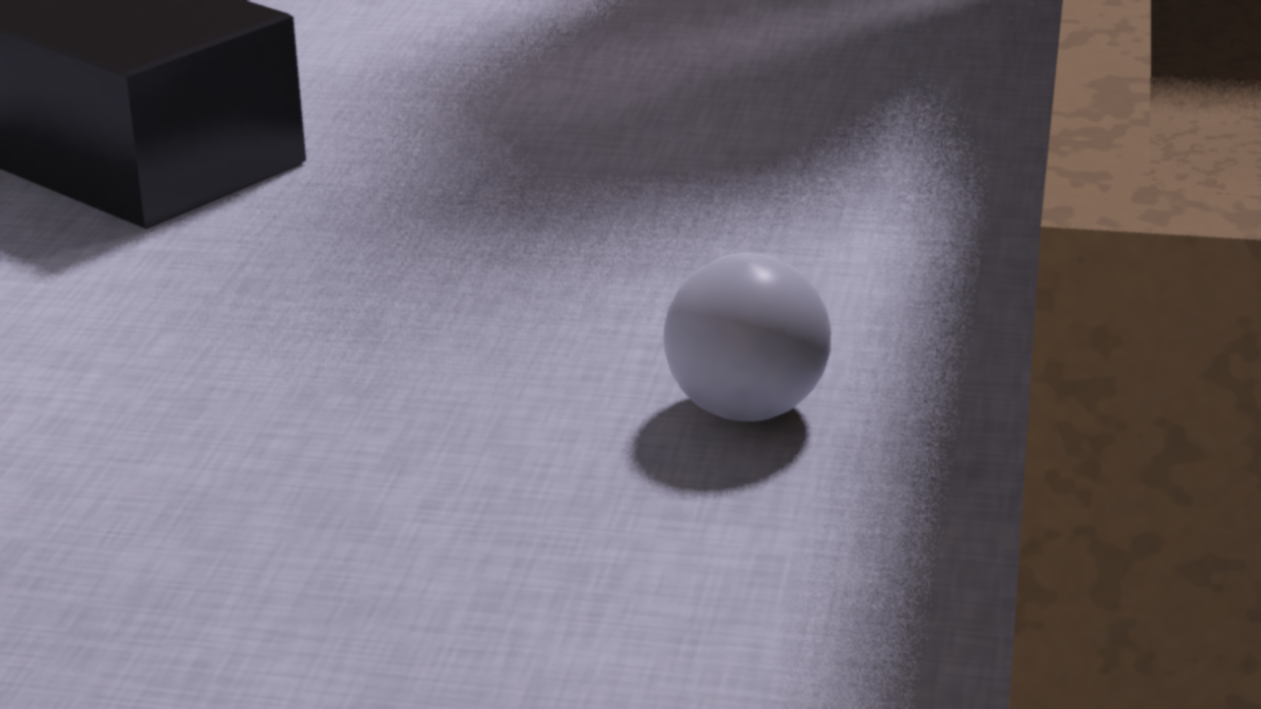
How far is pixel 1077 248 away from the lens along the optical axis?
145 mm

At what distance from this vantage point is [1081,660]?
158 millimetres

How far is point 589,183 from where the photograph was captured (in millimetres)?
448

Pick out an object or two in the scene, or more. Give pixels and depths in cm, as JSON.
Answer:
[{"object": "ball", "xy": [747, 337], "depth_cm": 35.2}]

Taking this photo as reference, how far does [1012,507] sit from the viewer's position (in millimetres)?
344

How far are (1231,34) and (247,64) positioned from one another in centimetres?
20.5

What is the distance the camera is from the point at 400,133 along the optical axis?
1.547 ft

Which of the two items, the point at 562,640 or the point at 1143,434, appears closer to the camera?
the point at 1143,434

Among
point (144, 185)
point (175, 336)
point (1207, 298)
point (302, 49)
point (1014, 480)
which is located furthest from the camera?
point (302, 49)

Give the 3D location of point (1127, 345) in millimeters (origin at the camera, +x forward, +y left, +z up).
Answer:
(147, -30, 1)

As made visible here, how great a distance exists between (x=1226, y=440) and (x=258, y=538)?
0.213 m

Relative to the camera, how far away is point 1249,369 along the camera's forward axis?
0.146 metres

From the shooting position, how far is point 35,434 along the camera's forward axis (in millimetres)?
368

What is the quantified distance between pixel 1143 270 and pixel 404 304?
0.885 ft

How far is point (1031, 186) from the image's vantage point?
1.454 feet

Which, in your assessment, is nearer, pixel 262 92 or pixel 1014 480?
pixel 1014 480

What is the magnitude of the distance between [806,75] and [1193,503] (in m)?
0.350

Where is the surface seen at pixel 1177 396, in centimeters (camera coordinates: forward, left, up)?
(14.8, -3.4, -0.3)
